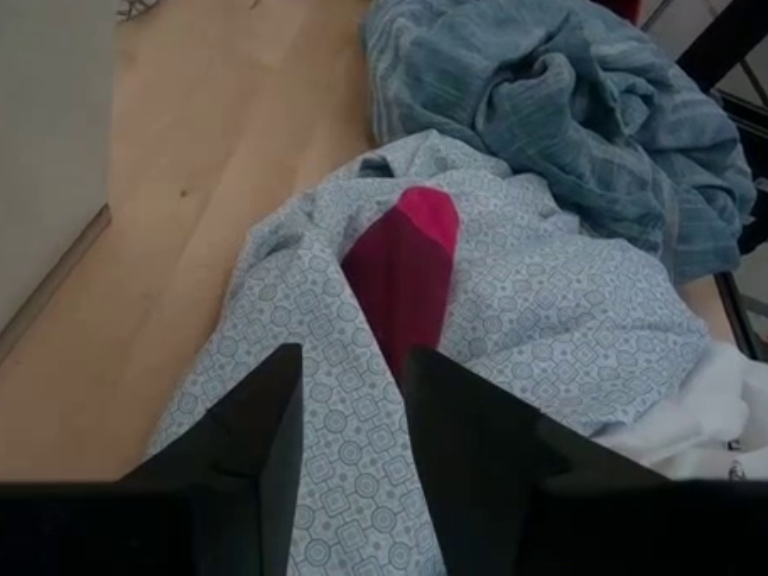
Ignoring the half of the frame that the part of the light blue patterned garment near 507,306 is missing from, which half remains to look at, left or right? right
Would panning the wrist camera slightly left bring the light blue patterned garment near 507,306 nearer the image centre? no
